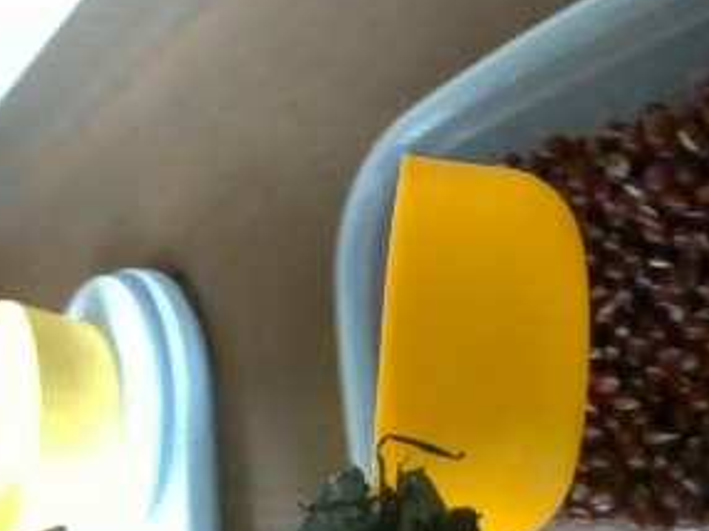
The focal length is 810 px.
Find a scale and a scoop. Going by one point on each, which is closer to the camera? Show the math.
Scale: at (90, 480), depth ≈ 37.8 cm
Scoop: at (487, 291), depth ≈ 12.8 cm
Depths: 12.8 < 37.8
Answer: scoop
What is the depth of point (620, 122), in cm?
18.5
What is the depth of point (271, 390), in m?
0.367
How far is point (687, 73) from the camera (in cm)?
16.7
